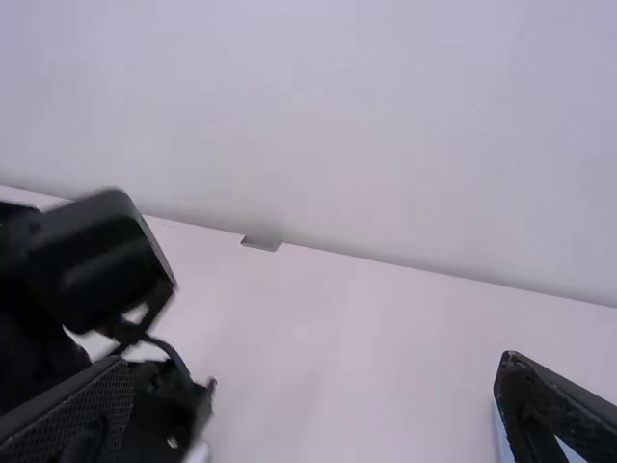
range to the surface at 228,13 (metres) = 0.51
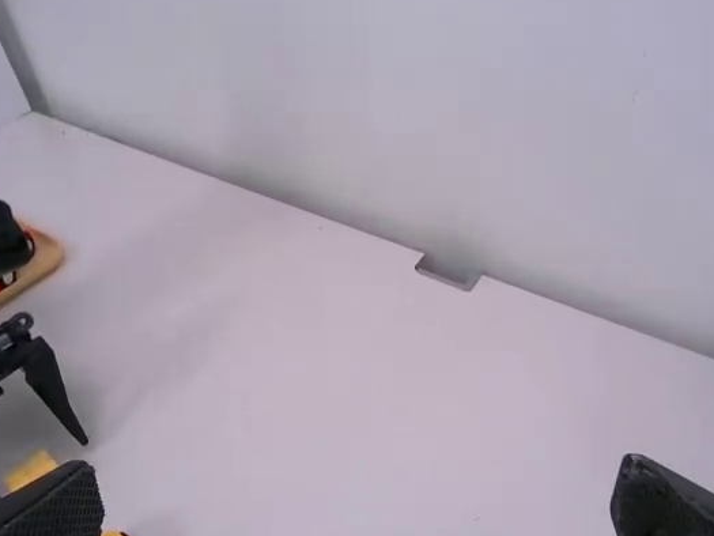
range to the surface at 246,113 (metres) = 0.64
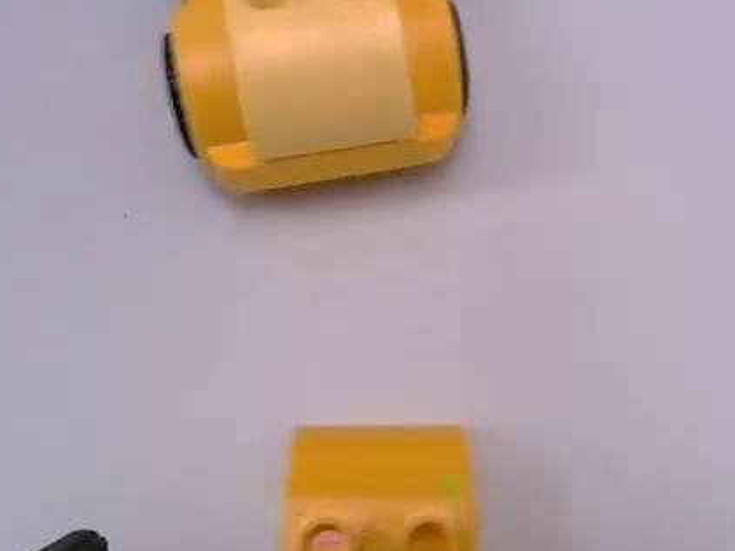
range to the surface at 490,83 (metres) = 0.17
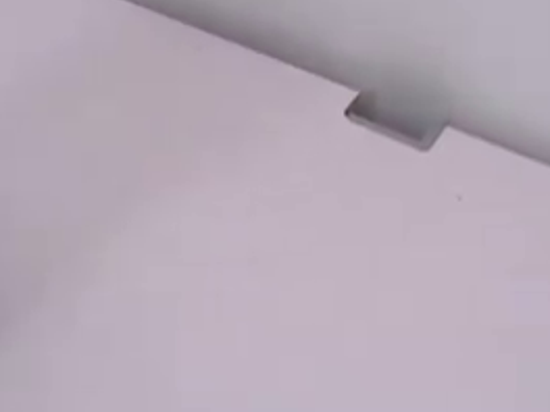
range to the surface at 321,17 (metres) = 0.59
